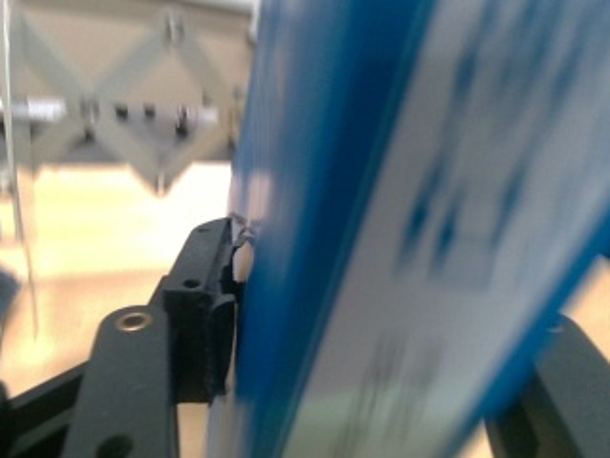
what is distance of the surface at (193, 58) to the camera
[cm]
21.1 centimeters
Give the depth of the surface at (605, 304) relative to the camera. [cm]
38.4 centimeters
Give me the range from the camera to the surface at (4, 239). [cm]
20.9 centimeters
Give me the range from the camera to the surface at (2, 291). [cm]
19.6 centimeters
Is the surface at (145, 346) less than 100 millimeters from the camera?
yes
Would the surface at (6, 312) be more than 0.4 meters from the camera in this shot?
no
